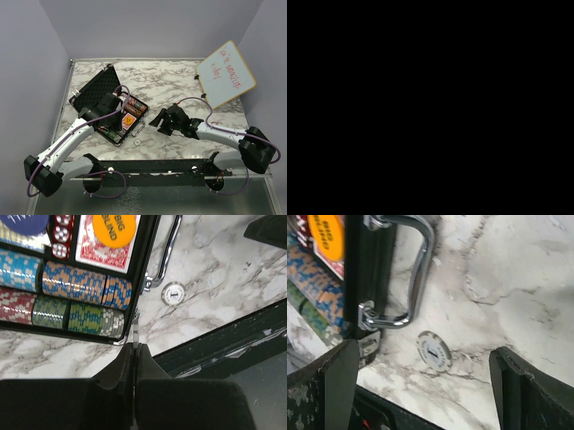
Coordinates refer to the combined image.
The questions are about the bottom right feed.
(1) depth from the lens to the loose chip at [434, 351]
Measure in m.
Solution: 0.271
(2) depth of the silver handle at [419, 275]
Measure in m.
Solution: 0.231
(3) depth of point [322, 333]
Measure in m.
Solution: 0.324
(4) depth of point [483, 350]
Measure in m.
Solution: 0.229
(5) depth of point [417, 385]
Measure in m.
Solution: 0.326
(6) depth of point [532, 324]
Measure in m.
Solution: 0.187
